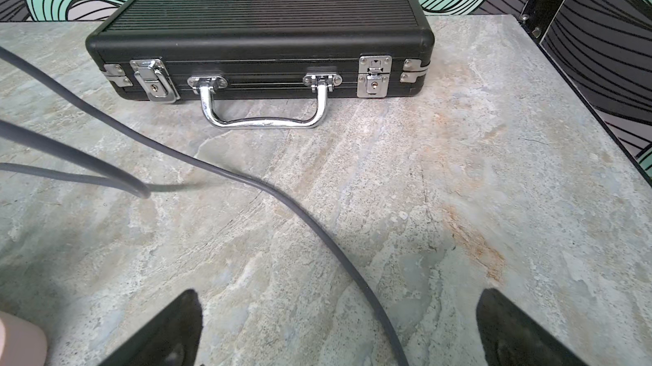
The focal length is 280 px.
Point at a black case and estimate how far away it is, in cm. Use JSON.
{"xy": [256, 20], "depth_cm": 25.4}
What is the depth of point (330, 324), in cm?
16.3
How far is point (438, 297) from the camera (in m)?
0.17
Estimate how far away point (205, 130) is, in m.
0.26
